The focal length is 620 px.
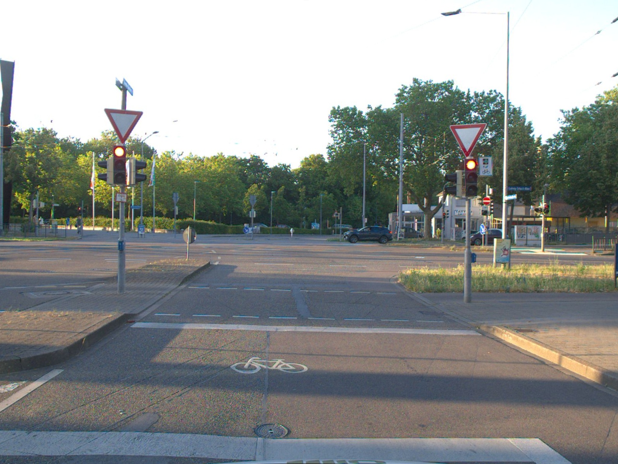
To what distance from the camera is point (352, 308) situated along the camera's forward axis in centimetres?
1285

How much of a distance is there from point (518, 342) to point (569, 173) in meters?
67.7

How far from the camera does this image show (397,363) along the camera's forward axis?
7.50 metres

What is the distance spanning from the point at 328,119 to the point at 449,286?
5495 cm

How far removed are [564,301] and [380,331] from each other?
6.33m

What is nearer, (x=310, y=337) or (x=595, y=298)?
(x=310, y=337)

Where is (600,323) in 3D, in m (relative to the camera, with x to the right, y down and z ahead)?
(4.76, 1.42, 10.23)

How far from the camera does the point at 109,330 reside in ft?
29.7

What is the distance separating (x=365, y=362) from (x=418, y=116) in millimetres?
58646

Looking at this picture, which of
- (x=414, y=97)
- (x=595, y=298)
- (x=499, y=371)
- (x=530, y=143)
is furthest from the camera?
(x=414, y=97)

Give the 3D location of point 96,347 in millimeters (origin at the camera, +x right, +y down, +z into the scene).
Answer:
(-2755, 1424, 8068)

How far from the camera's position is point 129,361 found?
7254 millimetres

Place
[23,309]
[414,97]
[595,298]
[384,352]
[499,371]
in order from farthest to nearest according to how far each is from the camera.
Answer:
[414,97] > [595,298] > [23,309] > [384,352] > [499,371]

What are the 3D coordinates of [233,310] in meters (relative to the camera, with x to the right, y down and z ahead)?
(-1.43, 1.43, 11.89)

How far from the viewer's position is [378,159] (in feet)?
210

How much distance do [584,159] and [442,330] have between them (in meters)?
56.7

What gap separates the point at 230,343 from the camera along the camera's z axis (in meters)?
8.54

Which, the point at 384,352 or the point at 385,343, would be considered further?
the point at 385,343

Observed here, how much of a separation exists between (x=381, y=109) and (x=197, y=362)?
71.1 m

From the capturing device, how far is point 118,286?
50.4 ft

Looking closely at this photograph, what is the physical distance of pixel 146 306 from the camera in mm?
12027

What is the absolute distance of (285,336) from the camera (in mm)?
9232

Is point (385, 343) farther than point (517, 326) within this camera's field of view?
No
